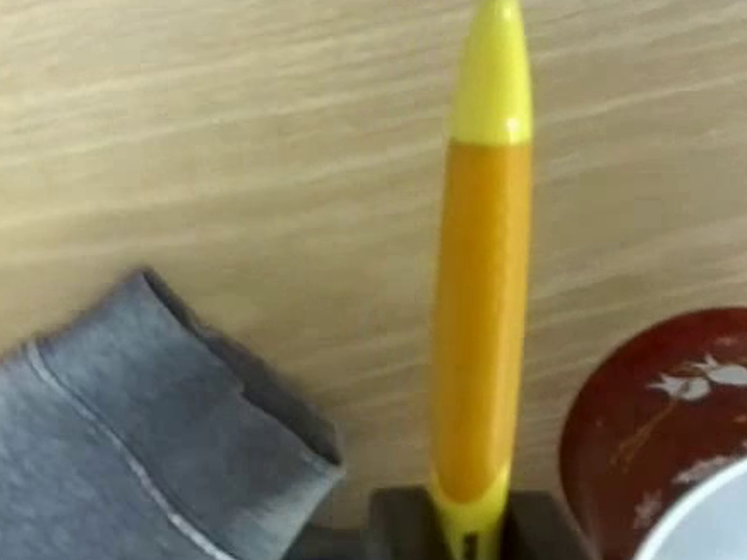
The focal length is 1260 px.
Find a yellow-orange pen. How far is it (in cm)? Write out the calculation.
Pixel: (482, 280)
Edges: (434, 297), (524, 303)
Size in the image = √((524 − 434)² + (303 − 297)²) = 90 px
Real size ≈ 1.1 cm
Depth = focal length × real size / size in the image = 1260 × 1.1 / 90 = 15.4 cm
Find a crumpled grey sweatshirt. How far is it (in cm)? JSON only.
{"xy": [17, 536], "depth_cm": 37.7}
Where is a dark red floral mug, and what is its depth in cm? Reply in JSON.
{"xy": [689, 408], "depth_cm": 32.2}
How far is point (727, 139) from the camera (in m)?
0.35
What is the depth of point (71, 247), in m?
0.37
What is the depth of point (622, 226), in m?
0.36
